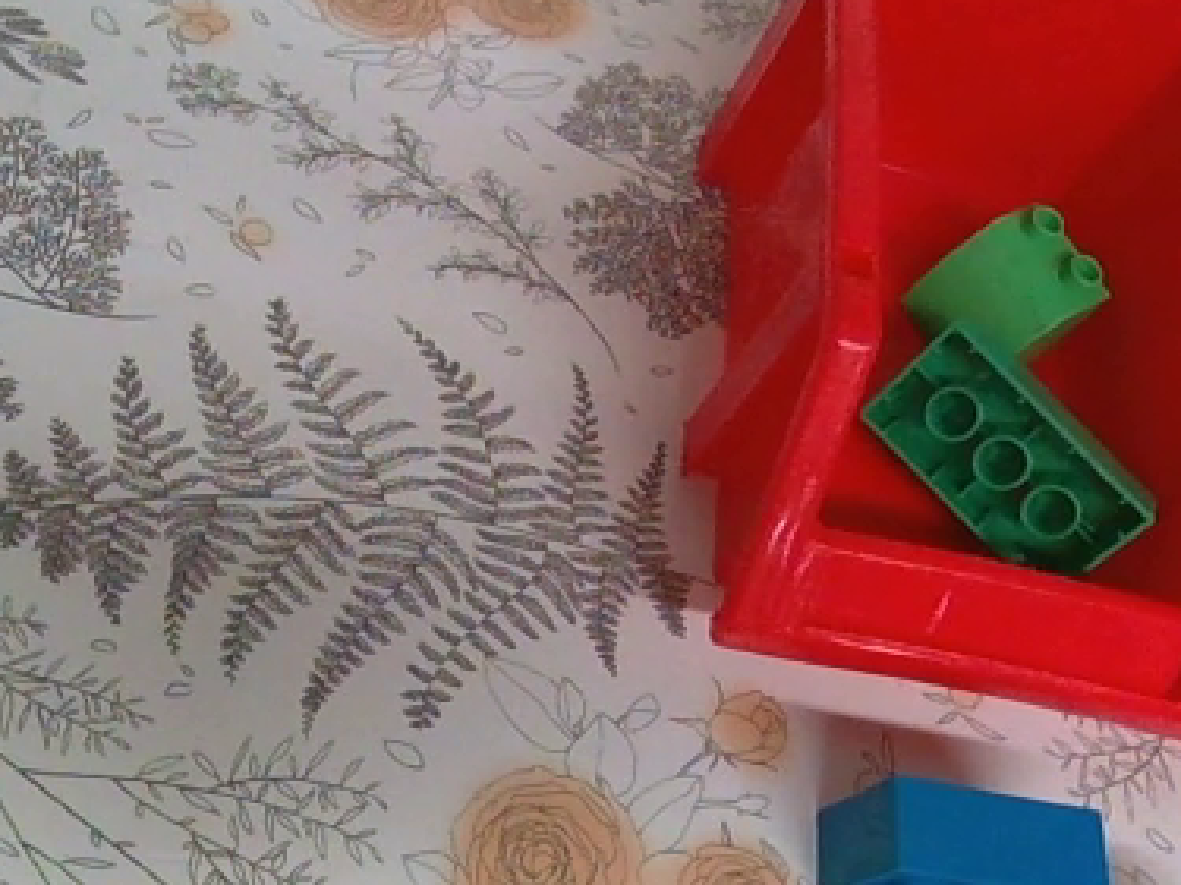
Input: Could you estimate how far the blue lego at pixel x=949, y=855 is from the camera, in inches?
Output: Estimated at 9.3in.
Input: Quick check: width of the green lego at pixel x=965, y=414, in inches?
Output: About 1.3in.
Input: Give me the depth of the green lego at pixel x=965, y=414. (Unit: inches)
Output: The green lego at pixel x=965, y=414 sits about 11.5in away.
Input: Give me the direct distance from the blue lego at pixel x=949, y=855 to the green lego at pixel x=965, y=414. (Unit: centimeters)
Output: 11.1cm
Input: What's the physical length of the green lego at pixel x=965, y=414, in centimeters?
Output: 6.4cm end to end.
